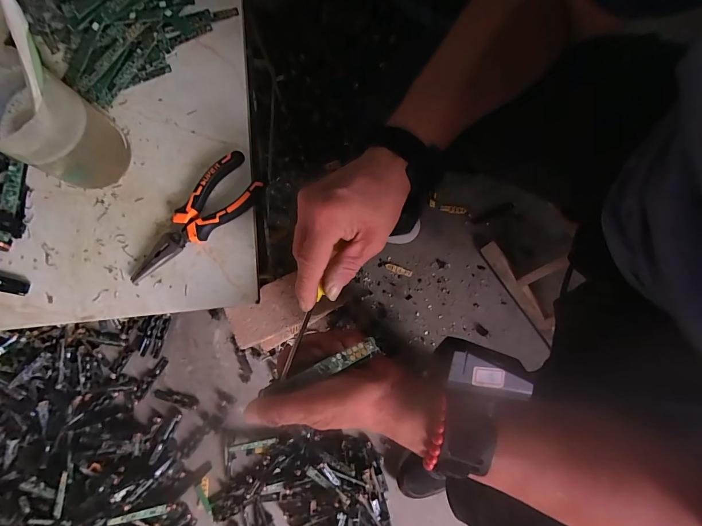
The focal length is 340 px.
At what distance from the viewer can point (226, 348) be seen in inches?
29.38

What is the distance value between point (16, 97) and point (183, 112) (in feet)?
0.43

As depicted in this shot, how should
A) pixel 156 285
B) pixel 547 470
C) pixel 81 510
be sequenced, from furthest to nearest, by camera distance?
pixel 81 510, pixel 156 285, pixel 547 470

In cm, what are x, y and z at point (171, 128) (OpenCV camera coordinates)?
(-19.0, -14.3, 36.4)

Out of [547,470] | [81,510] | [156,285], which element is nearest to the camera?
[547,470]

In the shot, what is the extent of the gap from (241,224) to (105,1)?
0.860 feet

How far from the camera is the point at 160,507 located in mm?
653

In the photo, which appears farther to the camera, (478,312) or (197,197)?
(478,312)

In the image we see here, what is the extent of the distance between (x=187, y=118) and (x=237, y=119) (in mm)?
53

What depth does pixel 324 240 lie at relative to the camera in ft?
0.81

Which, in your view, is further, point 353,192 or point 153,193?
point 153,193

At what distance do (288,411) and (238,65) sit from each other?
0.36 meters

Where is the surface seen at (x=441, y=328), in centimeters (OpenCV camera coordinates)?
(19.4, 14.0, 73.7)

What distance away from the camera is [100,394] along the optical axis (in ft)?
2.33

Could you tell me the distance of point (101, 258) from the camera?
338 mm

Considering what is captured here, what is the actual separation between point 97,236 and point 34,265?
64 millimetres

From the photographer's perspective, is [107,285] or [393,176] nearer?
[393,176]

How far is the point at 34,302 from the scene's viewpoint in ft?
1.08

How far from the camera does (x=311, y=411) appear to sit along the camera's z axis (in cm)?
24.2

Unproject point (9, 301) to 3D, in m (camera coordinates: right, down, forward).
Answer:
(-0.327, 0.037, 0.329)

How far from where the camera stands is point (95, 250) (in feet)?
1.11

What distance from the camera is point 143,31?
0.36 m

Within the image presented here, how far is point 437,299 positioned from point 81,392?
0.77 metres
